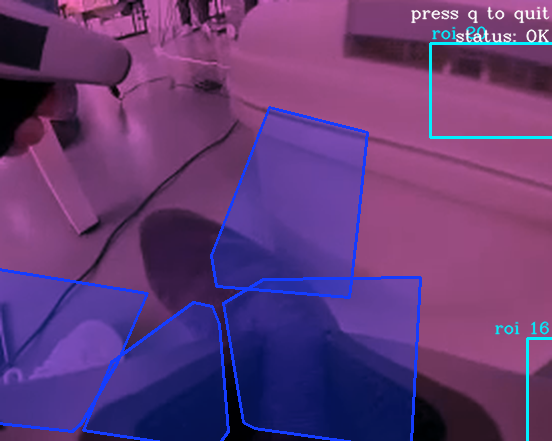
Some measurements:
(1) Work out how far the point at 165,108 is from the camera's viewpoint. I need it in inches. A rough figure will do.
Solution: 47
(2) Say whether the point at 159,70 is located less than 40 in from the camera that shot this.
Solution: no
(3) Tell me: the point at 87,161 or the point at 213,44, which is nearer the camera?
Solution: point at 87,161
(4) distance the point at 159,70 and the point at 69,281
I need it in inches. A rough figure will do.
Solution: 68
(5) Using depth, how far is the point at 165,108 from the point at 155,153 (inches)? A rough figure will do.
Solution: 17
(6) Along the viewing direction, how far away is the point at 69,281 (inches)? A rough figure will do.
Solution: 21
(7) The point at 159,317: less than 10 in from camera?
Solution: no
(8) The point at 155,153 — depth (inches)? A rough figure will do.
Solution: 35
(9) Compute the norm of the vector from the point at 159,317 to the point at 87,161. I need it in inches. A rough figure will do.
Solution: 28
